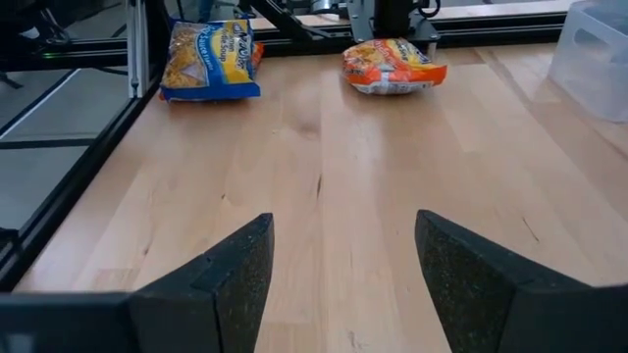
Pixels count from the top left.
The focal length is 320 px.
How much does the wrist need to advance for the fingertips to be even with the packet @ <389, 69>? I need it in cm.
29.7 cm
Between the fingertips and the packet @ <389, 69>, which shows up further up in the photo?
the packet @ <389, 69>
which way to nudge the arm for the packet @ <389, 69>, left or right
right
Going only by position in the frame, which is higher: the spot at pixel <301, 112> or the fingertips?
the spot at pixel <301, 112>
